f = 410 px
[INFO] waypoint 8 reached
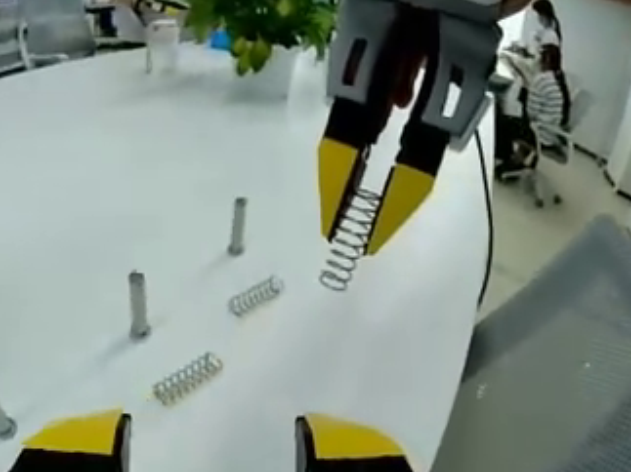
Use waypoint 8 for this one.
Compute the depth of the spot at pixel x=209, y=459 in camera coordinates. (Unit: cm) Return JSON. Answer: {"result_cm": 22.1}
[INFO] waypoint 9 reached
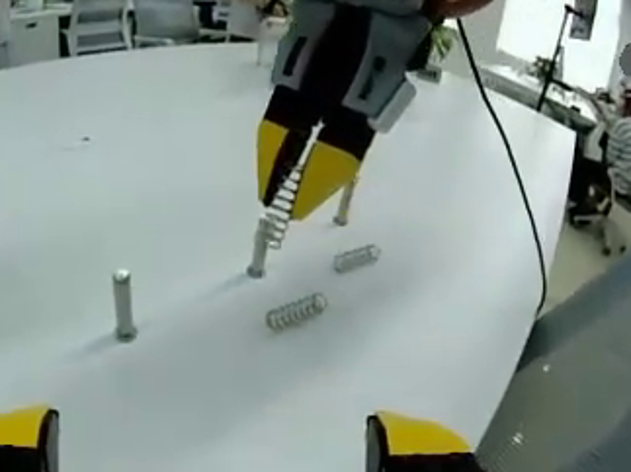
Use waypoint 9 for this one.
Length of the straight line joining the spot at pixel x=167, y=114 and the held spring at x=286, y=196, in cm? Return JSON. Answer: {"result_cm": 50.4}
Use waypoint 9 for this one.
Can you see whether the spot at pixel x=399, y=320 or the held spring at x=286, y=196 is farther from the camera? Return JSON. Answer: {"result": "spot at pixel x=399, y=320"}
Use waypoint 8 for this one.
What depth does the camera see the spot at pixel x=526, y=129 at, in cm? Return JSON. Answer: {"result_cm": 285.4}
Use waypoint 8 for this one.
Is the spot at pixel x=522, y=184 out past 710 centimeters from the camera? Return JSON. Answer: {"result": false}
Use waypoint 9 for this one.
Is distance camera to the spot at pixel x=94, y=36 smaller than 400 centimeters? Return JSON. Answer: {"result": true}
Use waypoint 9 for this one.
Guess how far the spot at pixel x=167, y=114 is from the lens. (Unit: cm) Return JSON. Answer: {"result_cm": 64.0}
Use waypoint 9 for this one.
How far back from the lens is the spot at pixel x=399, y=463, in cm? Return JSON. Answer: {"result_cm": 8.6}
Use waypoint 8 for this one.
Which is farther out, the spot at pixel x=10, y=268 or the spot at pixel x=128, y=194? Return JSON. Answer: {"result": "spot at pixel x=128, y=194"}
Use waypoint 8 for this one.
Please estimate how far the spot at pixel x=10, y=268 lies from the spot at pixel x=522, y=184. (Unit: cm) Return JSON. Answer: {"result_cm": 351.4}
